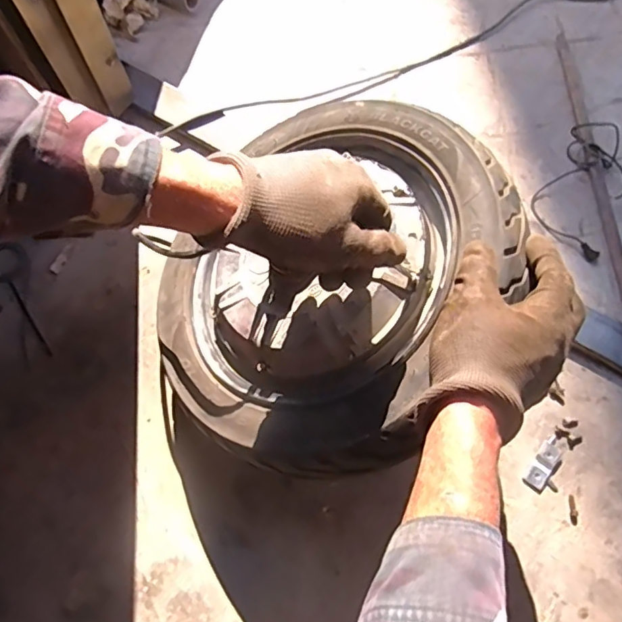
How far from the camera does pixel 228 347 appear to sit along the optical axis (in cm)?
50.0

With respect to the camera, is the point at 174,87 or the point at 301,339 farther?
the point at 174,87

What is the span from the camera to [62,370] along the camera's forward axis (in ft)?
1.975

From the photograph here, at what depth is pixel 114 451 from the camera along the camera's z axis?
22.90 inches

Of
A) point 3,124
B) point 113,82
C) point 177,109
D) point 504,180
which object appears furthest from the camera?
point 177,109

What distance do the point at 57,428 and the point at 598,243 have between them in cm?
68.5

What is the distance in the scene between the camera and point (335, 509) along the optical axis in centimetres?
56.2

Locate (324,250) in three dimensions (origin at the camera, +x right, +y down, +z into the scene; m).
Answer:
(0.008, -0.037, 0.321)

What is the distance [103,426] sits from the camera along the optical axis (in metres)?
0.587

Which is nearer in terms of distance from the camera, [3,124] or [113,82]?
[3,124]

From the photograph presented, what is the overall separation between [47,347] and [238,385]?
0.865ft

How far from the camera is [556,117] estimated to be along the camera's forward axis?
80.4 centimetres

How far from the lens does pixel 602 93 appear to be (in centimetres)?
86.0

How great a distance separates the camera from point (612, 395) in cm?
59.3

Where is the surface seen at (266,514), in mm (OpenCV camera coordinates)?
(-44, 206, 558)

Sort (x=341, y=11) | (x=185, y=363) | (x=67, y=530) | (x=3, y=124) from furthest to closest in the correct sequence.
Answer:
(x=341, y=11) > (x=67, y=530) > (x=185, y=363) > (x=3, y=124)

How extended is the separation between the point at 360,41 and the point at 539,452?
2.202 ft

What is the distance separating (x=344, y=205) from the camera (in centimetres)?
31.8

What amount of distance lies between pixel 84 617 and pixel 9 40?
0.552m

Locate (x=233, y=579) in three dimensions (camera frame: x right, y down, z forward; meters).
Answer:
(-0.076, 0.264, 0.546)

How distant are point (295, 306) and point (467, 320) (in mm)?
160

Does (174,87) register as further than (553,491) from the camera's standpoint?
Yes

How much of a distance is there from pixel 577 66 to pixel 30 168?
0.942 m
